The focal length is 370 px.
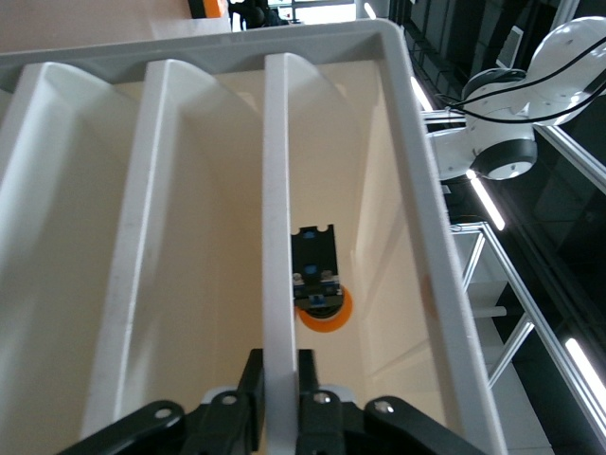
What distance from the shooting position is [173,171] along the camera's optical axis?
0.643 ft

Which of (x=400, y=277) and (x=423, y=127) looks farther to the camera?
(x=400, y=277)

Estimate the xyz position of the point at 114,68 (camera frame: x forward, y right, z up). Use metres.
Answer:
(0.211, -0.111, 0.094)

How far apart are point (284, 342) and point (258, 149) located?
6.08 inches

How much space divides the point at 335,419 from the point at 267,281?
6.3 centimetres

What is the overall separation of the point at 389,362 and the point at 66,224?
216 mm

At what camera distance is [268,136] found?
18.2 centimetres

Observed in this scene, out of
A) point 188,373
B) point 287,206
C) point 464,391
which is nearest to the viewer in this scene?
point 464,391

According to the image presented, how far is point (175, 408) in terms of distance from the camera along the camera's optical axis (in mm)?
113

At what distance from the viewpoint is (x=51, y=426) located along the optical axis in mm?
171

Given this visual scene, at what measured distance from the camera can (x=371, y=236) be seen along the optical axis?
0.296 metres

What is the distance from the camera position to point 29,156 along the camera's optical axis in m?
0.184

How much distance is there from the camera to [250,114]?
236 millimetres

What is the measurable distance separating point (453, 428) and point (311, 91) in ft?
0.612

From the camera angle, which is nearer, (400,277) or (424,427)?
(424,427)

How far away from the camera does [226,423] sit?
0.336ft

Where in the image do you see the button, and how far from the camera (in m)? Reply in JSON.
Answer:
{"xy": [322, 305], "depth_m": 0.220}

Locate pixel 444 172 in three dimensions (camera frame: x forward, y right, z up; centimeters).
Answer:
(67.8, 25.7, 11.0)
